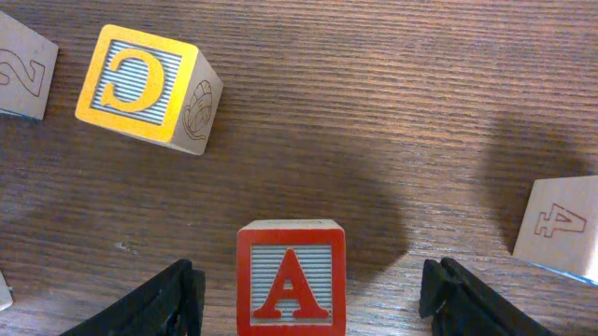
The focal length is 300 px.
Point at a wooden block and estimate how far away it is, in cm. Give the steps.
Position in the image: (28, 51)
Edge pixels: (28, 29), (28, 116)
Size in pixels = 116 - 29 = 87 px
True size ≈ 3.1 cm
Depth = focal length * true size / size in pixels = 300 * 3.1 / 87 = 10.7 cm
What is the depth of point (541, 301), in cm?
11.1
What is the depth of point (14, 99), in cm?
10.6
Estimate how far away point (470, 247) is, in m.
0.114
